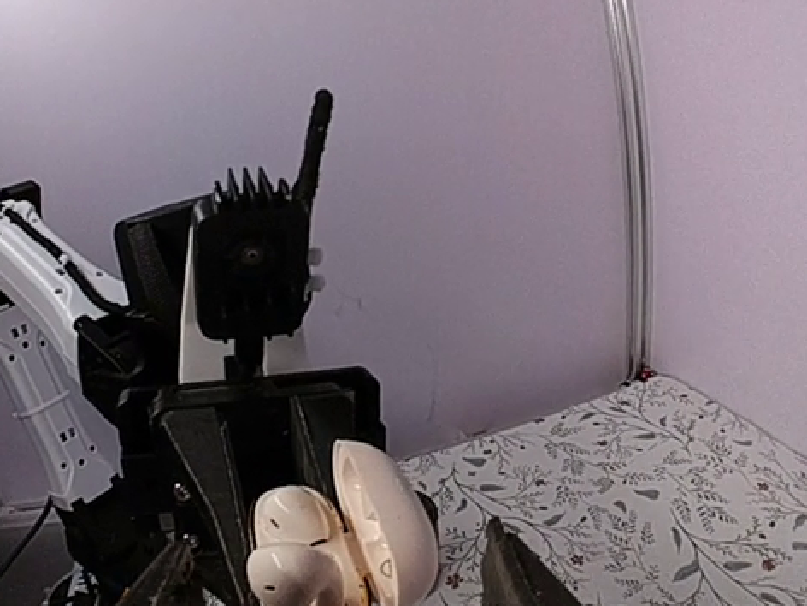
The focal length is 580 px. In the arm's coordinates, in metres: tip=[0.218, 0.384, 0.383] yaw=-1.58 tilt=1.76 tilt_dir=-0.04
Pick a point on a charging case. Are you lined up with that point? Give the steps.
Charging case: at (383, 543)
Spot straight below the gripper: below the image
Error right in the image ≈ 0.008 m
Error up in the image ≈ 0.015 m
Image right, in the arm's axes = (cos(yaw), sin(yaw)) = (cos(-1.58), sin(-1.58)) = (-0.009, -1.000)
Image up, in the arm's axes = (-sin(yaw), cos(yaw)) = (1.000, -0.009)
Move = error right × image right + error up × image up = 0.008 × (-0.009, -1.000) + 0.015 × (1.000, -0.009) = (0.015, -0.008) m
New position = tip + move = (0.218, 0.384) + (0.015, -0.008) = (0.233, 0.376) m
Length of the move = √(0.015² + (-0.008)²) = 0.017 m
Lined up (within 0.02 m)? 0.017 < 0.02, so yes
